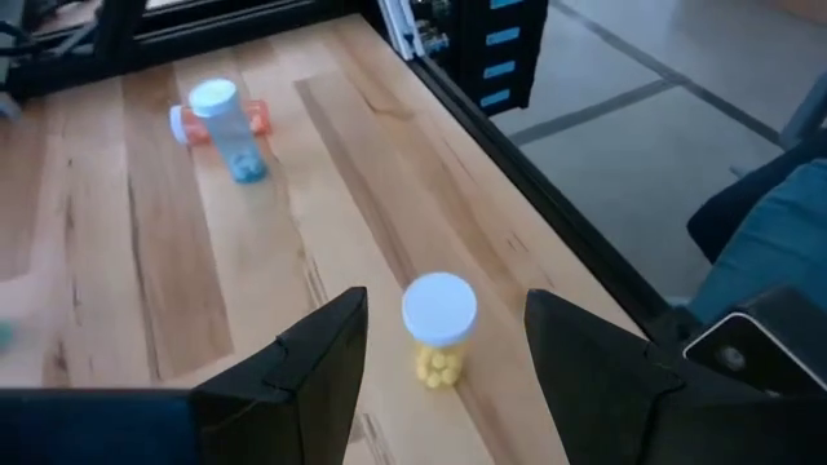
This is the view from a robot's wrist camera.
What distance lies between the yellow medicine bottle at (439, 342) and the tips of the gripper? Reply in plain English.
=> Distance from the claw tips to the yellow medicine bottle at (439, 342) is estimated at 38 millimetres.
